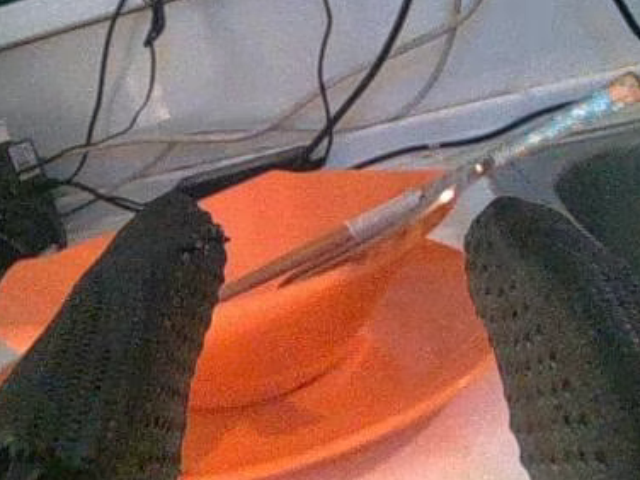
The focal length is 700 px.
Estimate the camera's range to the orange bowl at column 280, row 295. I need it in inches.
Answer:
8.4 inches
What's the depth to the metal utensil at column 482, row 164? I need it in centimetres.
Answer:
22.9 centimetres
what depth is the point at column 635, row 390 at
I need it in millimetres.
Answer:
66 millimetres
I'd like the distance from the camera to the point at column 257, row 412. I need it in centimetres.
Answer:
25.7 centimetres
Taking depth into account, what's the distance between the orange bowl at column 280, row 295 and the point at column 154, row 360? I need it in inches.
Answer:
5.6 inches
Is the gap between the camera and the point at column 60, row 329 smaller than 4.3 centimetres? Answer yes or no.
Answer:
No
